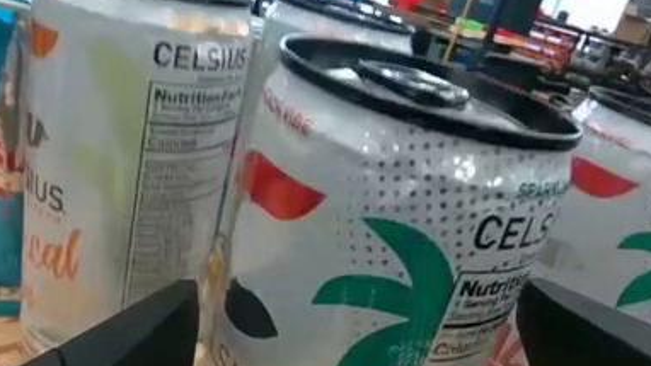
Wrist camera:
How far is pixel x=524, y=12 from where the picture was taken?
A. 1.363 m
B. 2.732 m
B
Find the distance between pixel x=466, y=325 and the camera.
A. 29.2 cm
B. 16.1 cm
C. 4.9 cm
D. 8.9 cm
D
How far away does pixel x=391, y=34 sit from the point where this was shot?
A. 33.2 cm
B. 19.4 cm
B
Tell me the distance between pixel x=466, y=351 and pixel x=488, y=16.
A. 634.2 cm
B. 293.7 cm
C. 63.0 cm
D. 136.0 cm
B
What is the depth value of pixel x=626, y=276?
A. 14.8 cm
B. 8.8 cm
A
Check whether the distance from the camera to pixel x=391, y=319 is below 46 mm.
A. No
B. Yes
A
